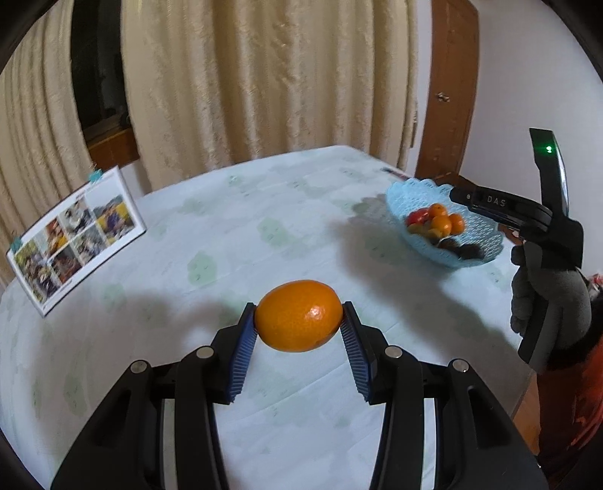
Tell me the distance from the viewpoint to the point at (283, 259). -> Roughly 313 mm
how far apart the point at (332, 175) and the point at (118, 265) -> Roughly 468 mm
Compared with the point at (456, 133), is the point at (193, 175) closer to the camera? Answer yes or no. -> Yes
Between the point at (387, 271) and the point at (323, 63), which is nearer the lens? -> The point at (387, 271)
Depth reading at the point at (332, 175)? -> Roughly 499 mm
